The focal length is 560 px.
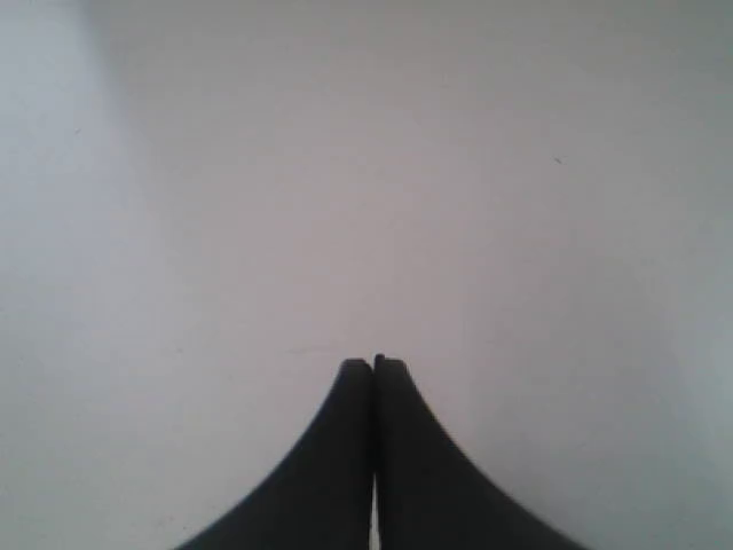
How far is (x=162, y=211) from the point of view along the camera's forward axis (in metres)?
0.364

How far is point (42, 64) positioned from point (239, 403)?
1.370ft

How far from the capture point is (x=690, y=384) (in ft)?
0.855

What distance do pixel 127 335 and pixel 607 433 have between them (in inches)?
9.06

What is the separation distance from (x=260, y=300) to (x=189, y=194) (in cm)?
11.5

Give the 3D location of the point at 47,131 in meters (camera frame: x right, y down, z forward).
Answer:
(-0.242, -0.090, 0.434)

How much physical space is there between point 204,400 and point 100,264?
12.1 centimetres

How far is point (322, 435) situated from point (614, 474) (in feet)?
0.619

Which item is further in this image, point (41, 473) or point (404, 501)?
point (41, 473)

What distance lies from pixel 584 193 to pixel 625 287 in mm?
88

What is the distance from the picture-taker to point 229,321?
11.53 inches

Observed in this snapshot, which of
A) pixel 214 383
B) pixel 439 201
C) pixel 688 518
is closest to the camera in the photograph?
pixel 688 518

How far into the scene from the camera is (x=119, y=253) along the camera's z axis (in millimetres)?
333

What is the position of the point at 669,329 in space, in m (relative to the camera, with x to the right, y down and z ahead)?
(0.153, 0.040, 0.286)

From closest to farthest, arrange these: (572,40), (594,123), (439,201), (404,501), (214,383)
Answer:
(404,501)
(214,383)
(439,201)
(594,123)
(572,40)

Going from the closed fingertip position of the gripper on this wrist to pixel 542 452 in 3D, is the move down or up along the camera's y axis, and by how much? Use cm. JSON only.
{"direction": "down", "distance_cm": 5.2}

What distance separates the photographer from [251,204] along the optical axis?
369 mm

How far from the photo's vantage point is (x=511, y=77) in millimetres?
497

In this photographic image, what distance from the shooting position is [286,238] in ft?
1.126

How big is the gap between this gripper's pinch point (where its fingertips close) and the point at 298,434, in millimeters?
136

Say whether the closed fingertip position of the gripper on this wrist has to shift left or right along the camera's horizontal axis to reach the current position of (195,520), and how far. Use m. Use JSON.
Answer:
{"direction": "left", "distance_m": 0.066}

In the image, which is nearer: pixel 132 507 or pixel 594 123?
pixel 132 507

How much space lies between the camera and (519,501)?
0.222 m

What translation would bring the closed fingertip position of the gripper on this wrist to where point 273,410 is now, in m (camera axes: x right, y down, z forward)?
(-0.042, 0.040, 0.133)

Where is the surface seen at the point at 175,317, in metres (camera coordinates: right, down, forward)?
(-0.098, 0.036, 0.295)

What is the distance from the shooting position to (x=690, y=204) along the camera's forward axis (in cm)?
36.3
